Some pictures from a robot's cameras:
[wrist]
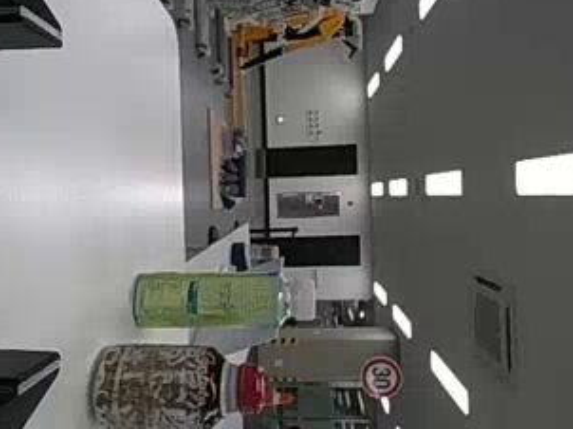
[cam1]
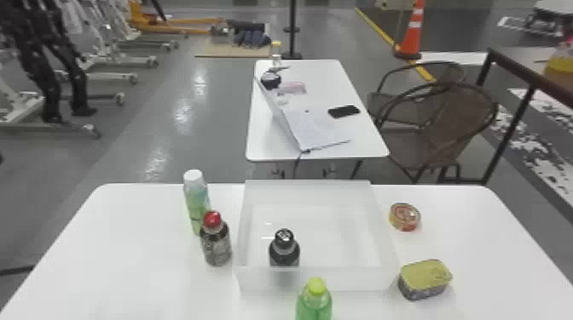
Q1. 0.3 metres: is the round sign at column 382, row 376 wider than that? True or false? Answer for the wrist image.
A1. true

